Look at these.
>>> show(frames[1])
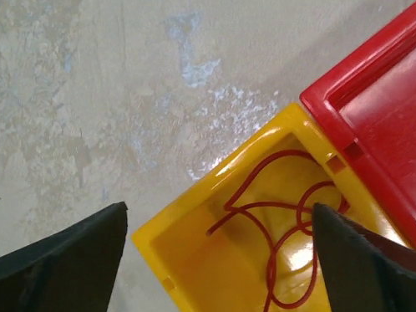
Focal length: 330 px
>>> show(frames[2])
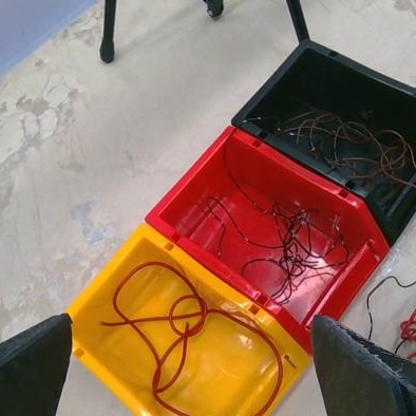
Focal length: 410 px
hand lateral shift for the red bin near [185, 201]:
left by 1.5 cm
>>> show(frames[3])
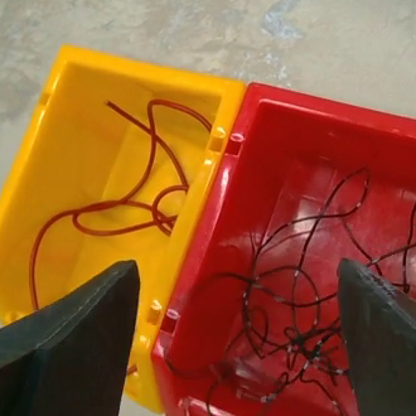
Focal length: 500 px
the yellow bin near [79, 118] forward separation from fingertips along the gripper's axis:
15.4 cm
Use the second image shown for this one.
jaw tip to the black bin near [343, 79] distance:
34.2 cm
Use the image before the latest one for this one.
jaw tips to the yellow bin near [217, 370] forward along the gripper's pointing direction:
9.3 cm
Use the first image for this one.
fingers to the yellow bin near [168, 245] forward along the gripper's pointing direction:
0.7 cm
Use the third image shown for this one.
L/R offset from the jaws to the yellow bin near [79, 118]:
left by 9.6 cm
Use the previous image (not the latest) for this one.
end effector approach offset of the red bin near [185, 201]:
20.6 cm
